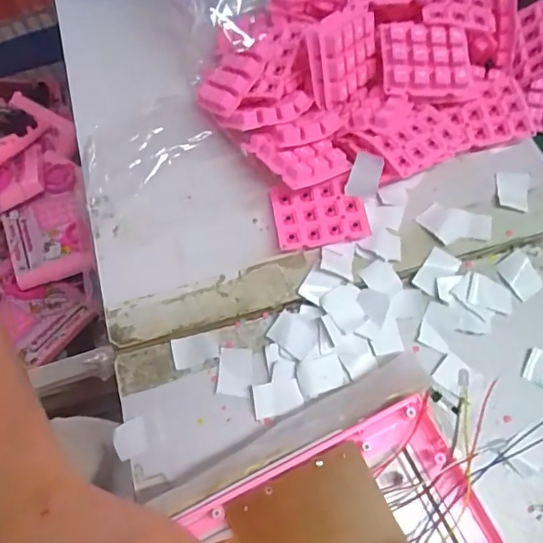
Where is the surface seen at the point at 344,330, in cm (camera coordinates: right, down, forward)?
(4.5, 3.7, 31.7)

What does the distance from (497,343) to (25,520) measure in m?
0.272

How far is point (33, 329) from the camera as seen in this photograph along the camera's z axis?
681 millimetres

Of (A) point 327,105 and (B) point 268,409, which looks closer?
(B) point 268,409

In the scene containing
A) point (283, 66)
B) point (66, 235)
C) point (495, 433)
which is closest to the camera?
point (495, 433)

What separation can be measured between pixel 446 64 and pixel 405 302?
0.520ft

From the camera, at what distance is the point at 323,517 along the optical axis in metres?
0.250

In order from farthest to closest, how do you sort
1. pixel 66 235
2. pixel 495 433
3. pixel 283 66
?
1. pixel 66 235
2. pixel 283 66
3. pixel 495 433

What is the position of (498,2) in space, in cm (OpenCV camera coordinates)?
(15.2, -18.0, 33.9)

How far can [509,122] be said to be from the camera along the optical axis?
1.163ft

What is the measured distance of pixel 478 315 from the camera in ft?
1.057

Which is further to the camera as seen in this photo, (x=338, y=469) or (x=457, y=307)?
(x=457, y=307)

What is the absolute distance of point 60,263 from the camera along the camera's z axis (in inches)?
27.28

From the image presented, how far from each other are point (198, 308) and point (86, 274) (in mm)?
440

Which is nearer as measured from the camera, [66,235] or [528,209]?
[528,209]

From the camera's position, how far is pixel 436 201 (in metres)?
0.348

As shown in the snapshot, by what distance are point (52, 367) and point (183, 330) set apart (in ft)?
1.104

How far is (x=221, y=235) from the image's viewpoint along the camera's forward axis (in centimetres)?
34.6

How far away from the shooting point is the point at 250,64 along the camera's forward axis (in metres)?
0.342

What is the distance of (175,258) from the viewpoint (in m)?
0.340

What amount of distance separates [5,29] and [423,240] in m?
1.052

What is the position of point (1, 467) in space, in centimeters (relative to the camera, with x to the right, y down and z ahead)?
(-11.5, 8.4, 21.7)
